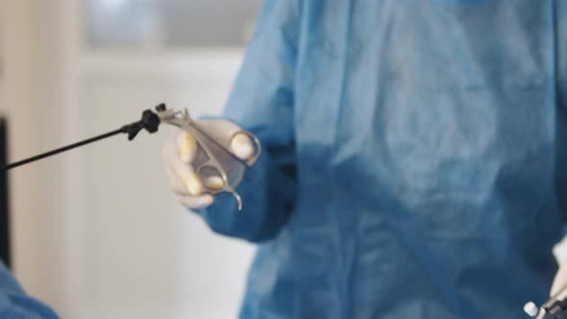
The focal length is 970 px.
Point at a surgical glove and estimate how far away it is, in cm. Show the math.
Pixel: (186, 158)
Endpoints: (173, 191), (234, 123)
Size in pixels = √((234 − 173)² + (191 − 123)²) = 91 px
Physical size ≈ 10.5 cm
Distance = focal length × physical size ÷ size in pixels = 970 × 10.5 ÷ 91 = 111.9 cm
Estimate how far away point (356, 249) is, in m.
1.261
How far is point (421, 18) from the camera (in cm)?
125.3
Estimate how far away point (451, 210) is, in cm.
123.6
